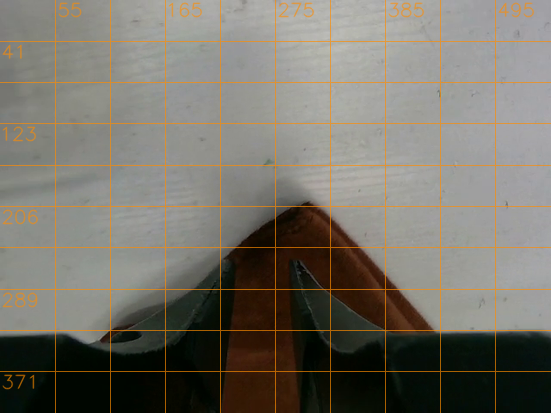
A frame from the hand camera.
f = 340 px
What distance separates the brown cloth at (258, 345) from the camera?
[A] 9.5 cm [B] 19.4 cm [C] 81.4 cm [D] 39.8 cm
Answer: B
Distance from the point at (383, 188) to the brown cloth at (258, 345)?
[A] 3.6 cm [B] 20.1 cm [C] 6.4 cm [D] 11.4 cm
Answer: D
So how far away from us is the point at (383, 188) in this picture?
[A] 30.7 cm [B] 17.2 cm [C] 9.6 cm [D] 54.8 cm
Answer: B
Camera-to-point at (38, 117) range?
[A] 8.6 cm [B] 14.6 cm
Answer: B
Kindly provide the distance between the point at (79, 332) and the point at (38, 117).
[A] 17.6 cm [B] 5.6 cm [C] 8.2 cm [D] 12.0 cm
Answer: D
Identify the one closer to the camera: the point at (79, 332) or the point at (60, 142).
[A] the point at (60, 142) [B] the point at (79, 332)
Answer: A
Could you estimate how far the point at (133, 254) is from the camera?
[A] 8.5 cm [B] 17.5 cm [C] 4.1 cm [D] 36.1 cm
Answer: B
